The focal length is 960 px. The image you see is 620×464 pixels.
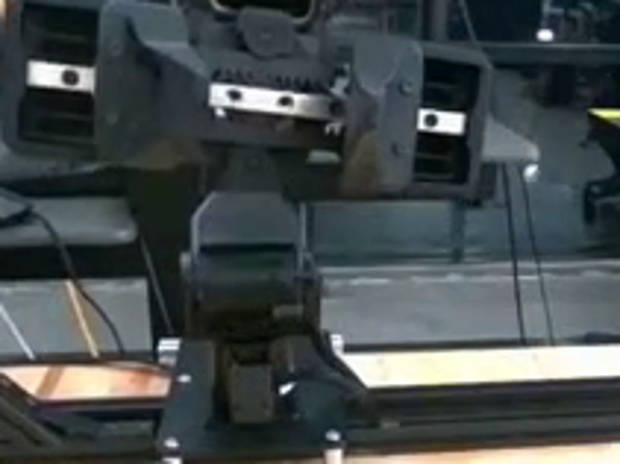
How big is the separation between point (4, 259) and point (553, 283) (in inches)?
105.78

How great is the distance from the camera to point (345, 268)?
3.570 metres

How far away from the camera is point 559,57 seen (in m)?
3.422

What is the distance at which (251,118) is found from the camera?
1.269 ft

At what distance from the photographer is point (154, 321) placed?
973 mm

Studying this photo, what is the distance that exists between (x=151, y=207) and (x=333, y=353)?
33.4cm

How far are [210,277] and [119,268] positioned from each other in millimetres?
397

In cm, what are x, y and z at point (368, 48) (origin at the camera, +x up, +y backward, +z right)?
(7.4, -39.6, 2.6)

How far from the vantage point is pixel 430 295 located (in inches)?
129.62

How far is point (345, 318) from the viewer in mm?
3111

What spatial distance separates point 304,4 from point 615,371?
0.467 meters

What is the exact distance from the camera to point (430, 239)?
11.666ft

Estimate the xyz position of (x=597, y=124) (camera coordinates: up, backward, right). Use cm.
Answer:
(29.5, -257.5, 79.5)

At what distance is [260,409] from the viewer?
0.644m

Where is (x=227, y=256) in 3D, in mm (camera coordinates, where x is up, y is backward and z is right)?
(-17, -609, -48)

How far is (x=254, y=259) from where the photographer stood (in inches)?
23.88
